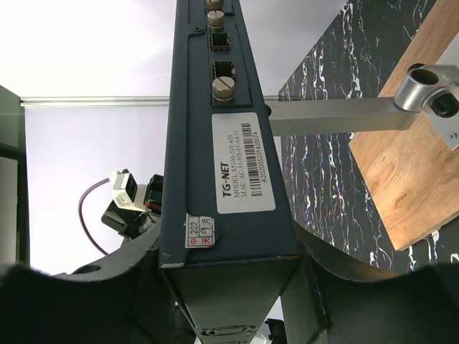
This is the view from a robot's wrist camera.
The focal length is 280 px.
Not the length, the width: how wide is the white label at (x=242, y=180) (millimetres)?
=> 20 millimeters.
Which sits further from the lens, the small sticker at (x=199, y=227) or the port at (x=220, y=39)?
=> The port.
